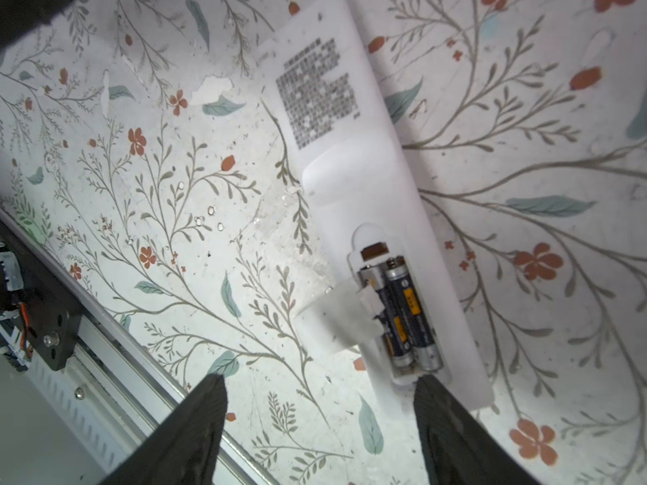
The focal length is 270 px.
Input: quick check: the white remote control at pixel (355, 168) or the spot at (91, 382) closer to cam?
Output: the white remote control at pixel (355, 168)
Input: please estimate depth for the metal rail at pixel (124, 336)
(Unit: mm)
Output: 218 millimeters
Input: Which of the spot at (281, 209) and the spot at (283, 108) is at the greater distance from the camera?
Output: the spot at (281, 209)
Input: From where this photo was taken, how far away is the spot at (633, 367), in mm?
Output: 105 millimeters
